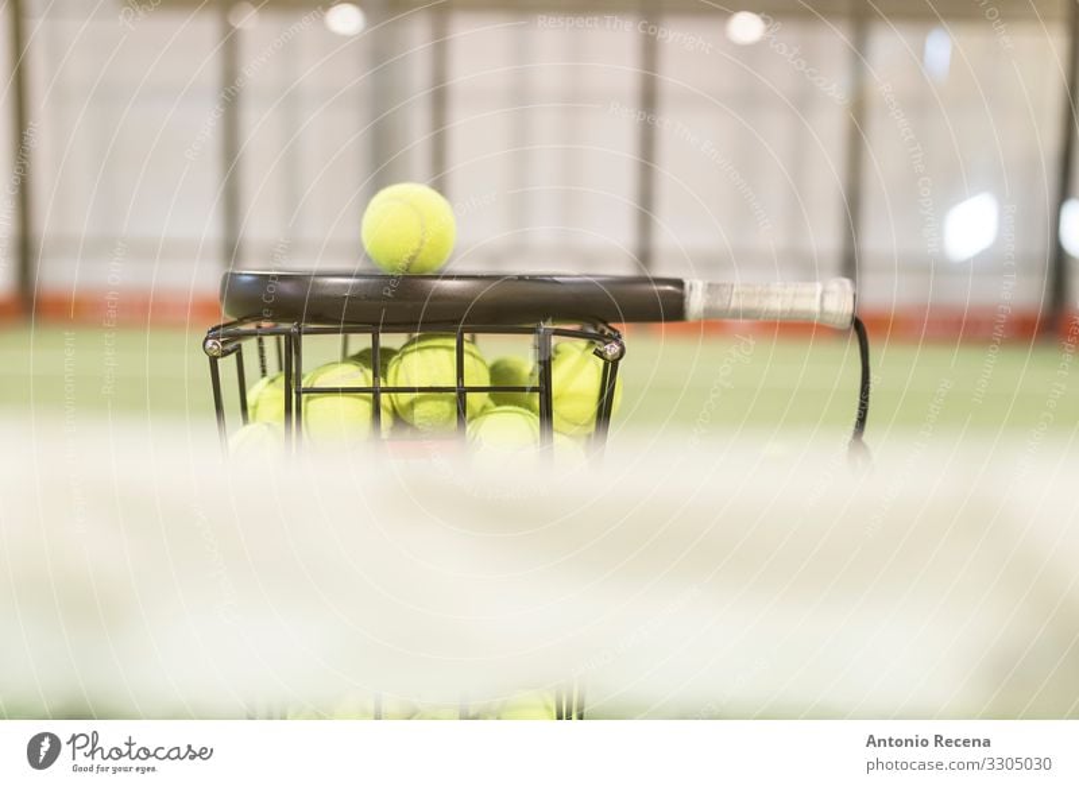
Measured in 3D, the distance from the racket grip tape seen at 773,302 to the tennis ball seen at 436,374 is twenty-three centimetres.
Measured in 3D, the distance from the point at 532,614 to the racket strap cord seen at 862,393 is twenty-eight centimetres.
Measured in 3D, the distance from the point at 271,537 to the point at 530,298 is twenty-seven centimetres.
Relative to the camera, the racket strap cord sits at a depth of ninety-six centimetres.
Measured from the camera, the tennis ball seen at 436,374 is ninety-five centimetres away.
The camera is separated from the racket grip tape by ninety-four centimetres.
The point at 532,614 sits one hundred two centimetres from the camera.
